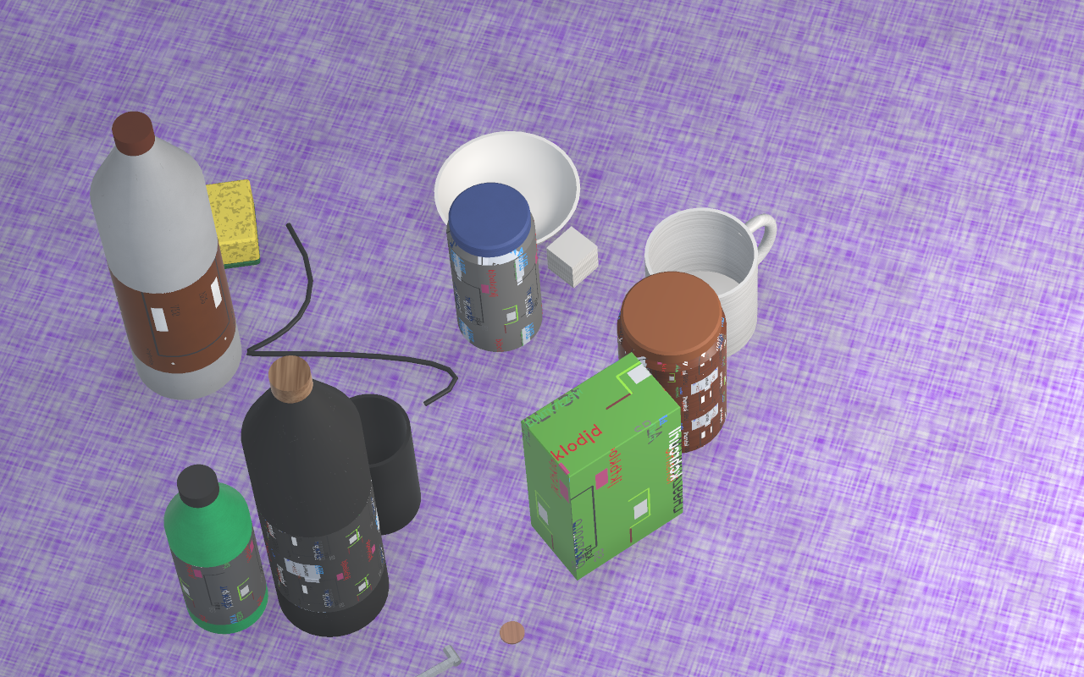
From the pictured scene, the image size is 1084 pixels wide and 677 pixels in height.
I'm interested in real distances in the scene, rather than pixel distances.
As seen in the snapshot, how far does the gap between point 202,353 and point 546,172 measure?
1.131ft

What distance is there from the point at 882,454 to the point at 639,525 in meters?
0.21

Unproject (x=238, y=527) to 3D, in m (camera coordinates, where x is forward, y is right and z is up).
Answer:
(2.535, -0.227, -0.142)

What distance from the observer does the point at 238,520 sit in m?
2.54

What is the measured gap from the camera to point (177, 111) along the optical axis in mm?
2917

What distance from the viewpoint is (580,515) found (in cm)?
256.9

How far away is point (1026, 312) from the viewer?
2762 mm

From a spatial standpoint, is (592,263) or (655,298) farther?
(592,263)

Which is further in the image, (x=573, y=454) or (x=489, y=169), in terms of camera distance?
(x=489, y=169)

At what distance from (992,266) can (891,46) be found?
0.24 meters

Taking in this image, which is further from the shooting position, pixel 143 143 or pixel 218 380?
pixel 218 380

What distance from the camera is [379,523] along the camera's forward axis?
266.0 cm

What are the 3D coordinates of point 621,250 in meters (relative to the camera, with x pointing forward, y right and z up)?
(2.815, 0.066, 0.073)

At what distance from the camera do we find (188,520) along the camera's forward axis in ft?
8.27

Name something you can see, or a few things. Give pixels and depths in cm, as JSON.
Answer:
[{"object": "coin", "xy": [511, 632], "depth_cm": 262.0}, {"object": "bottle", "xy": [165, 262], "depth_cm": 259.2}]

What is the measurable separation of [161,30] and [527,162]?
360 mm

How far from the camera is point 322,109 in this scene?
2.91 m

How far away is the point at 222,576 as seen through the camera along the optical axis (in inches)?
100.80
